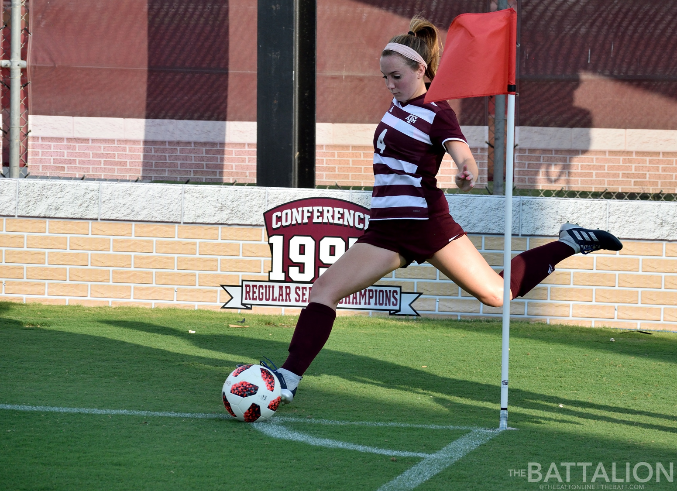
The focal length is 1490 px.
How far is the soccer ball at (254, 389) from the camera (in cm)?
777.3
